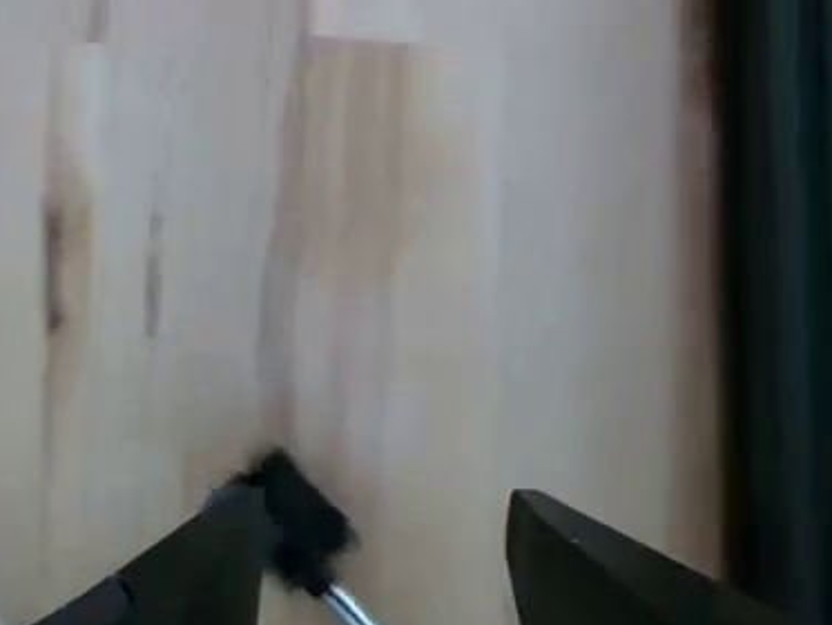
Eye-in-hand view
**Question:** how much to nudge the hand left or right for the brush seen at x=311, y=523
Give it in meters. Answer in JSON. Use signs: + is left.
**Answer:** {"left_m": 0.012}

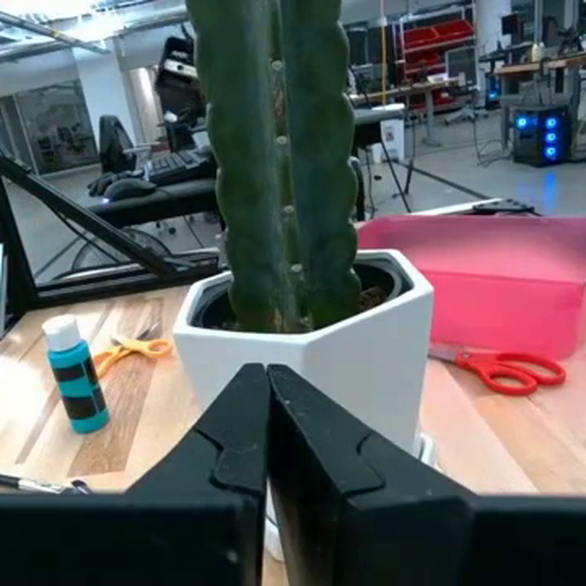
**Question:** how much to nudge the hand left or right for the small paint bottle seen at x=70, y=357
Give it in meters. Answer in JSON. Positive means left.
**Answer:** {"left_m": 0.130}

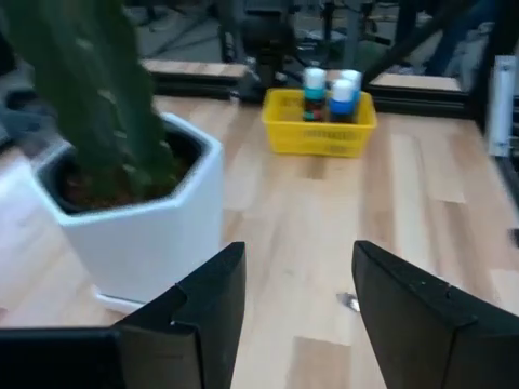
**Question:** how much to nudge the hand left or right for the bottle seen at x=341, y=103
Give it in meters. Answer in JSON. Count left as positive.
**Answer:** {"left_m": -0.081}

